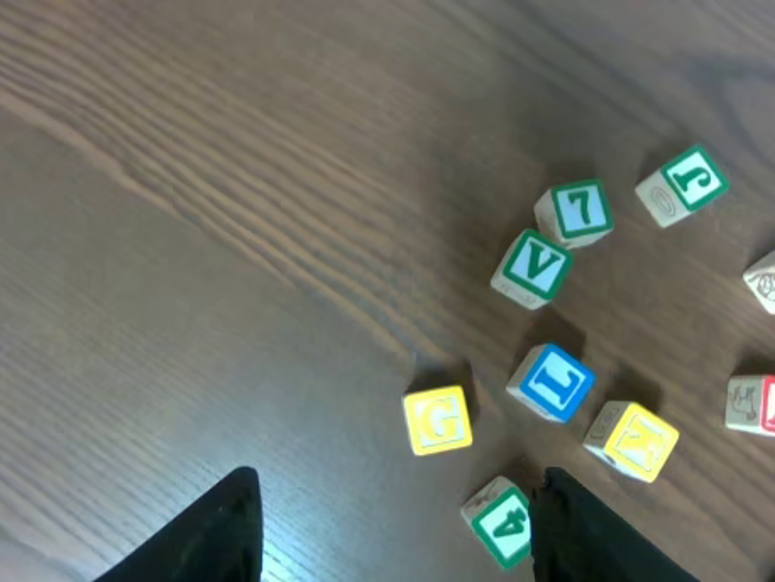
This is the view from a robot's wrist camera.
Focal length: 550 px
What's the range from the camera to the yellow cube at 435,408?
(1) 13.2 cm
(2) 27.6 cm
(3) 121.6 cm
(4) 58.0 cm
(2) 27.6 cm

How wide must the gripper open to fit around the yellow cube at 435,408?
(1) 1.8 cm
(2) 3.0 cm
(2) 3.0 cm

